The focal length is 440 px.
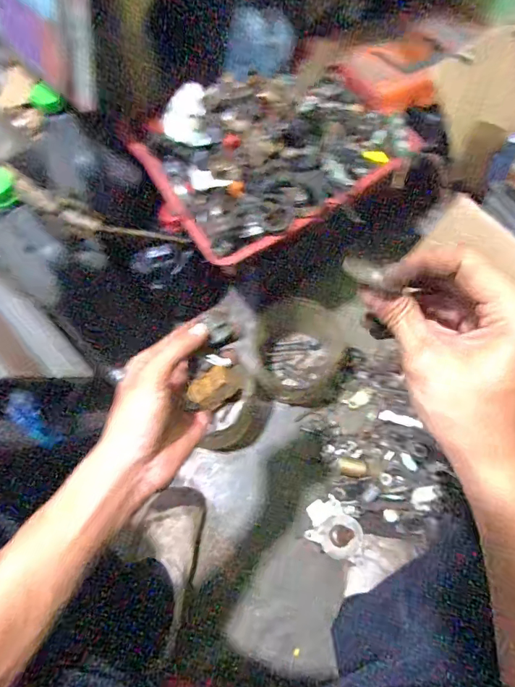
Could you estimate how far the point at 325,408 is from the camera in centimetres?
75.0

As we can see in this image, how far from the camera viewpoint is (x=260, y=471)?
2.373 ft

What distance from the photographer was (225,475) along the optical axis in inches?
28.33

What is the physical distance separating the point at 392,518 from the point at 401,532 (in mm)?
22

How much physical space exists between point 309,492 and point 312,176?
47.3cm

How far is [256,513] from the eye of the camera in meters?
0.705

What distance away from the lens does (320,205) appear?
21.57 inches

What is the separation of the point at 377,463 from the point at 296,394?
0.169 m

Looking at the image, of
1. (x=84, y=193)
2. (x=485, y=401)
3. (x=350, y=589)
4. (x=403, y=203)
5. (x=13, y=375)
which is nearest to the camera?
(x=485, y=401)

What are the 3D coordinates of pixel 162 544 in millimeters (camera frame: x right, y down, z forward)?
(-141, 299, 653)

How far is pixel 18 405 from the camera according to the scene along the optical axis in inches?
20.41

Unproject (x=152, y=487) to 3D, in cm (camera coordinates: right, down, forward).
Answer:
(-7.7, 10.5, 32.0)

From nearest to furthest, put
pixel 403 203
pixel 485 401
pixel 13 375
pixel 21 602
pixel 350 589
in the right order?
pixel 485 401 < pixel 21 602 < pixel 13 375 < pixel 350 589 < pixel 403 203

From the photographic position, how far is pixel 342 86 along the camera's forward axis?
0.580m

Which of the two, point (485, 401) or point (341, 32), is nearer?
point (485, 401)

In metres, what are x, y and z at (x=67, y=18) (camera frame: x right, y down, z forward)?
(-0.189, -0.323, 0.437)

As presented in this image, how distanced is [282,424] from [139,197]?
1.373ft

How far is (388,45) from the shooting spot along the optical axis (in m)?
0.722

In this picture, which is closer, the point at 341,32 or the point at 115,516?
the point at 115,516

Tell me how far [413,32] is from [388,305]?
2.315 ft

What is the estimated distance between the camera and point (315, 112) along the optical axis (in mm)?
539

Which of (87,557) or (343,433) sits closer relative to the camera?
(87,557)

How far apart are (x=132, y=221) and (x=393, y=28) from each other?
0.534 metres
